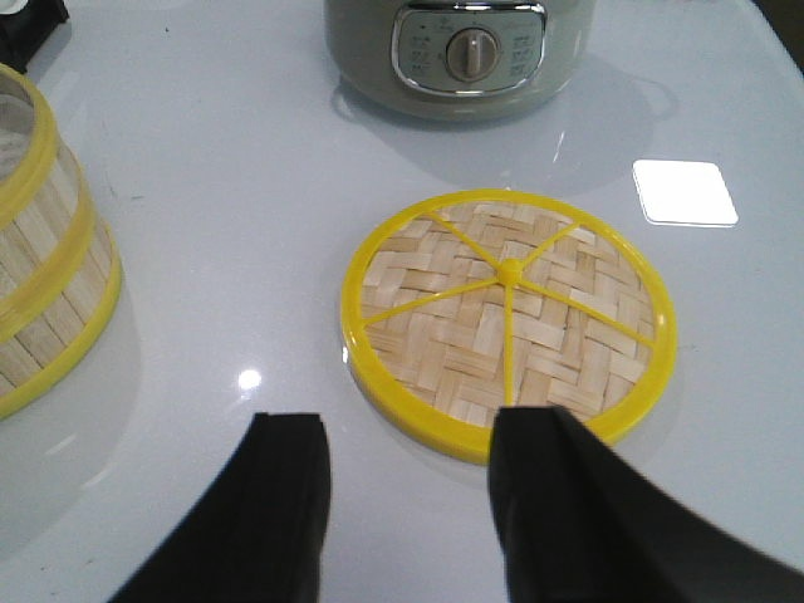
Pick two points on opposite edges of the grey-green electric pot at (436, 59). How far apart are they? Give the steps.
Actual span ≈ 21.1 cm
Edges: (336, 60), (578, 60)
Span in pixels = 578 - 336 = 242 px
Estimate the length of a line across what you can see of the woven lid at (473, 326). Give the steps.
Actual span ≈ 21.4 cm
Edges: (348, 346), (667, 296)
Span in pixels = sqrt((667 - 348)^2 + (346 - 296)^2) = 323 px
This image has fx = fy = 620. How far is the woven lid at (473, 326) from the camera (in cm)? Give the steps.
Distance from the camera = focal length * actual span / span in pixels = 620 * 21.4 / 323 = 41.1 cm
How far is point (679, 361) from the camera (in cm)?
40.6
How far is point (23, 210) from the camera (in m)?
0.330
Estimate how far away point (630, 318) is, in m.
0.394
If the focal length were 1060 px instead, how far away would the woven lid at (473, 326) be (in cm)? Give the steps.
Distance from the camera = focal length * actual span / span in pixels = 1060 * 21.4 / 323 = 70.2 cm
